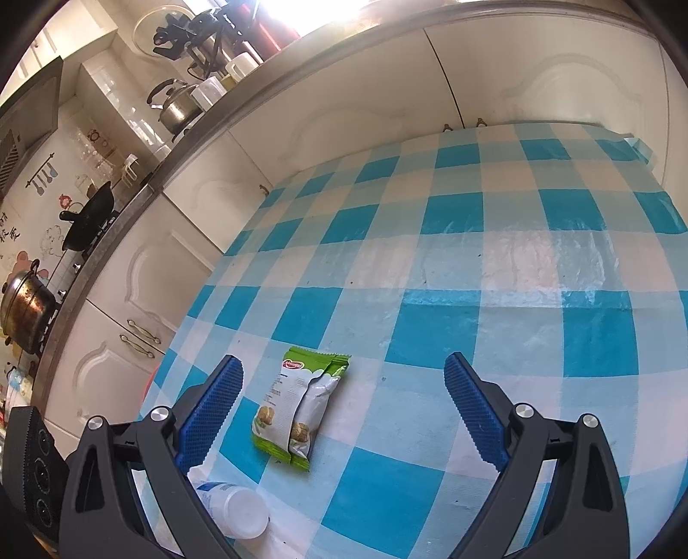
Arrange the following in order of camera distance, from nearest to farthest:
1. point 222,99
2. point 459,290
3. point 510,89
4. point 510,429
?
point 510,429 → point 459,290 → point 510,89 → point 222,99

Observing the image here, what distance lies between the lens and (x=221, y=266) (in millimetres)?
376

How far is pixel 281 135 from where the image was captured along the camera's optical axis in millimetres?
410

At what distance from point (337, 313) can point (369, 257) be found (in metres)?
0.058

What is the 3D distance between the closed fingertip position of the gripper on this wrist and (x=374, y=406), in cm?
4.1

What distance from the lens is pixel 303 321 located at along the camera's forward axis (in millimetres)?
216

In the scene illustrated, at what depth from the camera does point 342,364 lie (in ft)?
0.534

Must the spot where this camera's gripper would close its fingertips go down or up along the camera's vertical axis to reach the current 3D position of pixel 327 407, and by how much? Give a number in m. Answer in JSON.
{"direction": "down", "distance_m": 0.043}

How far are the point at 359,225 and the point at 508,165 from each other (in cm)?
17.3

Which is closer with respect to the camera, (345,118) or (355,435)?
(355,435)

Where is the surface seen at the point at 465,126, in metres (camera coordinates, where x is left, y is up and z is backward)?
(-0.173, 0.227, -0.303)

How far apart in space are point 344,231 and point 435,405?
0.631 ft

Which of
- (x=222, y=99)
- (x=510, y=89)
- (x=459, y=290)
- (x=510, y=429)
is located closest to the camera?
(x=510, y=429)

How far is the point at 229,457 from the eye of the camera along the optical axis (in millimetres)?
160

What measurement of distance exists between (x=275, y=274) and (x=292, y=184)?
0.235 m

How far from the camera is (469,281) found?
165 millimetres

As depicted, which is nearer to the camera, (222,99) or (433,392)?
(433,392)

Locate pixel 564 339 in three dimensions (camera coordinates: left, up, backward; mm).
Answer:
(-123, -31, -108)

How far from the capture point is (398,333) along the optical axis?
0.168 meters

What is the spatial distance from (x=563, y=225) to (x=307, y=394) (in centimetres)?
21.8

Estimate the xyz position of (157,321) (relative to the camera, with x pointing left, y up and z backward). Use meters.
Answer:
(0.573, -0.114, -0.651)

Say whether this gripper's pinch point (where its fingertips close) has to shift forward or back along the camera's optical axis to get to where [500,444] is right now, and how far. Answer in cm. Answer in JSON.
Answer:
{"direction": "back", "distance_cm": 7.1}

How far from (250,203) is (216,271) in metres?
0.282

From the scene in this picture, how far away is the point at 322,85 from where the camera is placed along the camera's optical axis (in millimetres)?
313

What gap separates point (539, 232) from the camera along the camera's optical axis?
0.156m

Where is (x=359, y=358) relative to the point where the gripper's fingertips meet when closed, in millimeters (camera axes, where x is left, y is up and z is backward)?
(-8, -12, -41)

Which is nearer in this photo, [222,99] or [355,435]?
[355,435]
